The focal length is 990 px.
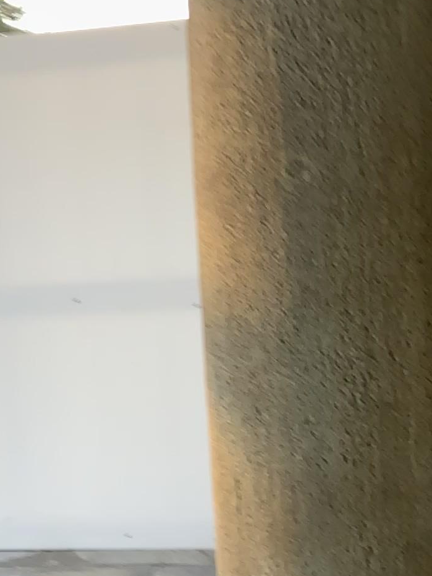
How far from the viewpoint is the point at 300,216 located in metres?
0.93

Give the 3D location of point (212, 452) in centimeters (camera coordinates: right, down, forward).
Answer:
(0, 18, 107)

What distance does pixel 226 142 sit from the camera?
98cm

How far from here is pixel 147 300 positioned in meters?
3.90

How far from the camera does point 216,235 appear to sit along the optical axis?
1.01 m

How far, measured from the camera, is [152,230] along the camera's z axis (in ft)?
12.7

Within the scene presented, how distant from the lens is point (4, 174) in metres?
3.88

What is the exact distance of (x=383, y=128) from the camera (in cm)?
90

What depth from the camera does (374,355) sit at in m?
0.93

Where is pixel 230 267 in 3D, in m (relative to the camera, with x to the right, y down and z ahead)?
(0.01, -0.02, 1.00)

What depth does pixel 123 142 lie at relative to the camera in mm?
3823

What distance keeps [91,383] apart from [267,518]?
302 cm

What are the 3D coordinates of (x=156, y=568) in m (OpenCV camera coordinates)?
(-0.24, 1.11, 3.88)
